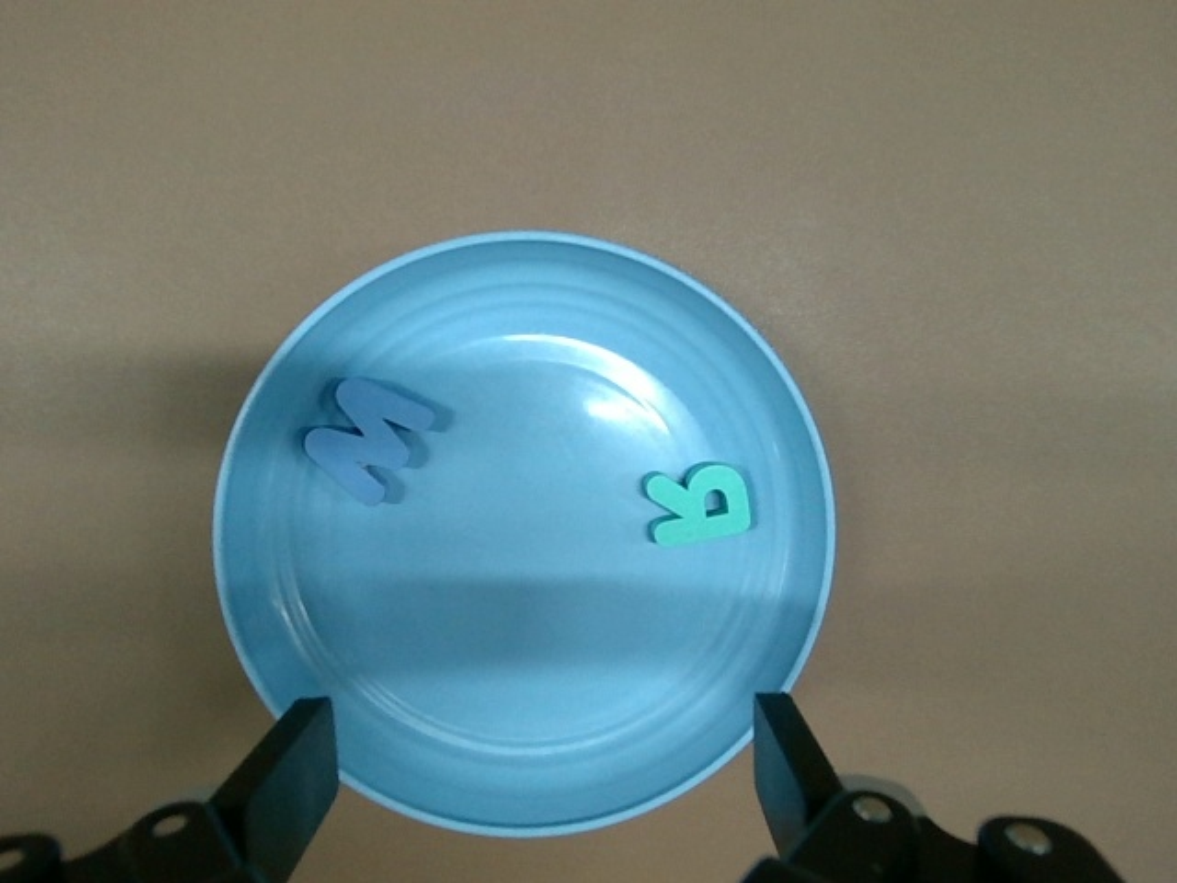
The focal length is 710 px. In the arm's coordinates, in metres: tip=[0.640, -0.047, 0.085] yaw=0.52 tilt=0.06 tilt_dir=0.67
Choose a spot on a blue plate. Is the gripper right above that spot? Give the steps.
Blue plate: pixel (541, 663)
Spot straight below the gripper: (544, 589)
Error right in the image ~ -0.002 m
Error up in the image ~ -0.026 m
Image right, in the arm's axes = (cos(yaw), sin(yaw)) = (cos(0.52), sin(0.52)) = (0.868, 0.497)
Image up, in the arm's axes = (-sin(yaw), cos(yaw)) = (-0.497, 0.868)
Move = error right * image right + error up * image up = -0.002 * (0.868, 0.497) + (-0.026) * (-0.497, 0.868) = (0.011, -0.024) m
Target = tip + move = (0.640, -0.047) + (0.011, -0.024) = (0.651, -0.071) m
Distance to move = sqrt(0.011**2 + (-0.024)**2) = 0.026 m
Lined up (within 0.02 m)? 0.026 >= 0.02, so no
